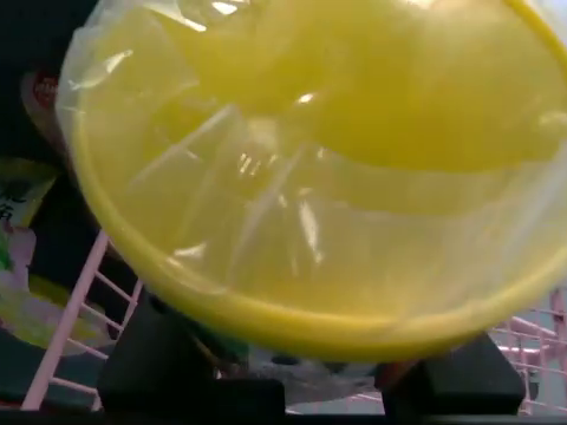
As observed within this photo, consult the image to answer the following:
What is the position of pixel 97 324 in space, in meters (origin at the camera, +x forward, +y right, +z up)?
(0.354, -0.176, -0.105)

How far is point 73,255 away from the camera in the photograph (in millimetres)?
450

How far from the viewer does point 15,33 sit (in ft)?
1.08

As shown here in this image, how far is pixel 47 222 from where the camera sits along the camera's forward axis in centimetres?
47.1

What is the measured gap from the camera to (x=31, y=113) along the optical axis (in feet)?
1.17

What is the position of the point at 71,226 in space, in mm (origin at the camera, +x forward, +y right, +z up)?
(469, -266, -17)

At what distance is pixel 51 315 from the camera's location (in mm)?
303

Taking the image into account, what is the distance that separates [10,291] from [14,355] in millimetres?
187

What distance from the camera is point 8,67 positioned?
0.36 metres

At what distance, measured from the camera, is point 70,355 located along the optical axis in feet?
1.29

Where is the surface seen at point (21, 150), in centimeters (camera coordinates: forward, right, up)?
(49.4, -34.9, 8.3)

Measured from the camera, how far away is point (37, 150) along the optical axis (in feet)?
1.60

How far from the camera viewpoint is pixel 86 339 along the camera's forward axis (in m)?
0.36

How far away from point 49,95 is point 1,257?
16.3 centimetres

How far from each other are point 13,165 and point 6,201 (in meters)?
0.06
